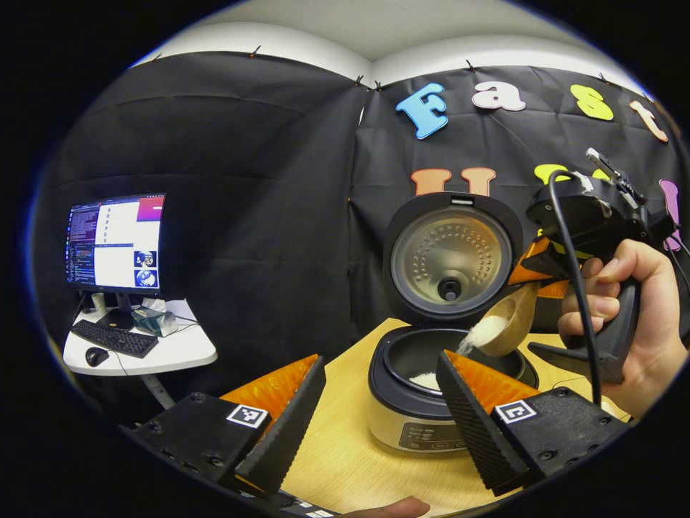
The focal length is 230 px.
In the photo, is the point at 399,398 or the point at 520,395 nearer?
the point at 520,395

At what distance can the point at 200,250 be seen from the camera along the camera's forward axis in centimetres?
65.4

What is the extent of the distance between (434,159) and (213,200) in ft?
2.713

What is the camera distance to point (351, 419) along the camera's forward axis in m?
0.293

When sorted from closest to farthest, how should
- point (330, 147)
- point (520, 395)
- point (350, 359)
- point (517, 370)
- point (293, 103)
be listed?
point (520, 395), point (517, 370), point (350, 359), point (293, 103), point (330, 147)

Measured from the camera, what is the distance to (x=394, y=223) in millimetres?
318

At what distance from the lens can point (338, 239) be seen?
985 mm

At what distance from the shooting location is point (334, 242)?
3.197 feet

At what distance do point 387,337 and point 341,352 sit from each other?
806 mm

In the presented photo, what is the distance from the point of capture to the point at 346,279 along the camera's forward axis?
40.10 inches

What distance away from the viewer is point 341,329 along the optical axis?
102.6cm

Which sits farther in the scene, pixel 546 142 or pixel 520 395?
pixel 546 142

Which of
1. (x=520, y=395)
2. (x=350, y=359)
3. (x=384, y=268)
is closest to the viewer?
(x=520, y=395)

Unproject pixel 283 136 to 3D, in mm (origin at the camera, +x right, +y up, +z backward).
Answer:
(-259, 532, -742)

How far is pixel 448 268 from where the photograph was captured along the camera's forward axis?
0.330m

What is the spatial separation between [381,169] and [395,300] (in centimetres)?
75.6

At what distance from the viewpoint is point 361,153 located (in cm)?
95.5

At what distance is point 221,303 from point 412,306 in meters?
0.671

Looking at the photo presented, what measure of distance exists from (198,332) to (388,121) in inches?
47.50

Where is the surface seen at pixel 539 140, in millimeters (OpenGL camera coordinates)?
(629, 471, -450)

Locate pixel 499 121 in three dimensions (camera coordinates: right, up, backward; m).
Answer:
(0.541, 0.591, -0.546)

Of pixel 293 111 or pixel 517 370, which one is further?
pixel 293 111

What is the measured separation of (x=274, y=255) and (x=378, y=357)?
0.648 metres
